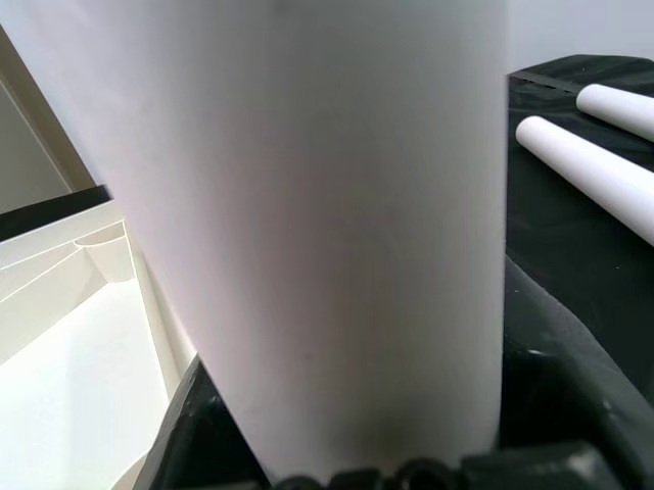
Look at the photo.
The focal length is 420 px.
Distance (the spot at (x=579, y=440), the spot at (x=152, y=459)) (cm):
6.4
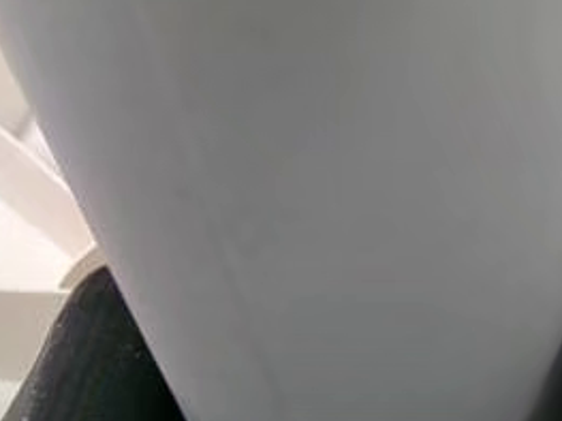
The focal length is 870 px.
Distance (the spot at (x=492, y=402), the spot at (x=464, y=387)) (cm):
0.4
